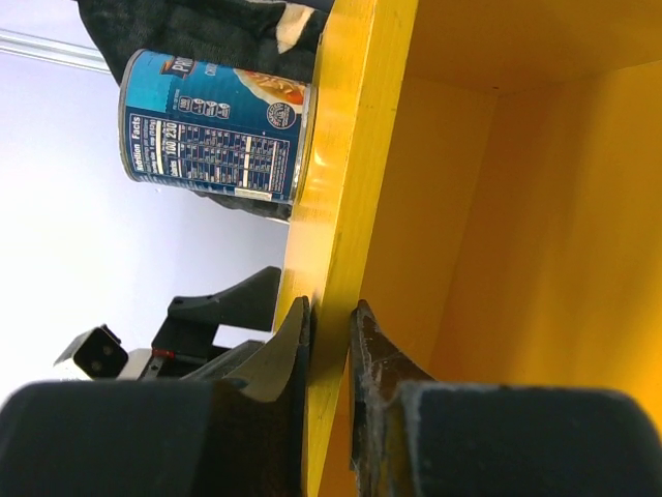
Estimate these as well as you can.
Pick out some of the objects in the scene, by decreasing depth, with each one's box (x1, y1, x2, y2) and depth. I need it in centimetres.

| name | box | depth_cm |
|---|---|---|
| dark green cloth | [78, 0, 327, 221] | 41.6 |
| blue food can | [119, 50, 311, 203] | 26.2 |

